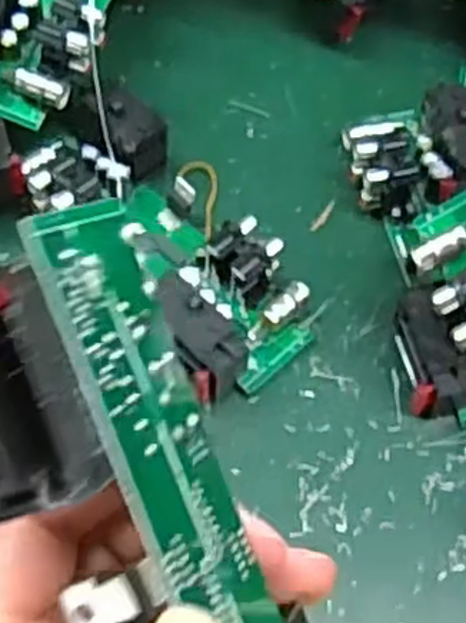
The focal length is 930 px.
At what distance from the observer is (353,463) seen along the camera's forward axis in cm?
34.1

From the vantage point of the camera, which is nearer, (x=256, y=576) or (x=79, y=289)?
(x=79, y=289)

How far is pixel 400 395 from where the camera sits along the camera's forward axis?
0.354m

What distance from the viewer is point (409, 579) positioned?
322mm

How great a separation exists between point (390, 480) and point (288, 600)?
5.43 inches

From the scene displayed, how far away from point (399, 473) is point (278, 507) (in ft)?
0.152

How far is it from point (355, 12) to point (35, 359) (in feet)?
1.003

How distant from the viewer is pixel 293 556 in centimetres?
21.0

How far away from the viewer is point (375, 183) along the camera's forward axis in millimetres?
371

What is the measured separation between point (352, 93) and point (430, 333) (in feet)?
0.456

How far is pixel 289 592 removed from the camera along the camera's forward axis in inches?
8.21

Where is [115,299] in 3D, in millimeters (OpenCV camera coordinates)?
(-23, -2, 180)

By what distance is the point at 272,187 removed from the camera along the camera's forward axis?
39.5cm

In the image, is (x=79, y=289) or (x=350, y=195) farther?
(x=350, y=195)

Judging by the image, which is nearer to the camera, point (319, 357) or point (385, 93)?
point (319, 357)

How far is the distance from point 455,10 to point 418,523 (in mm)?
250

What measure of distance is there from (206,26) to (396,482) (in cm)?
23.2

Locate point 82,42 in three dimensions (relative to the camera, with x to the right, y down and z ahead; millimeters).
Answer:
(-59, -105, 356)

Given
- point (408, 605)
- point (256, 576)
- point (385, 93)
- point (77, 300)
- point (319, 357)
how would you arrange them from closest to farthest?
point (77, 300) → point (256, 576) → point (408, 605) → point (319, 357) → point (385, 93)

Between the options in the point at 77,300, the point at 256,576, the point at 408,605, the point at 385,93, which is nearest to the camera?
the point at 77,300

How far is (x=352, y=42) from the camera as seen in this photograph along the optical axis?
43.5cm

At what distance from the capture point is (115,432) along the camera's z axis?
0.165 meters

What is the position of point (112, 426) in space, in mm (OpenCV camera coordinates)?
(-21, 20, 165)
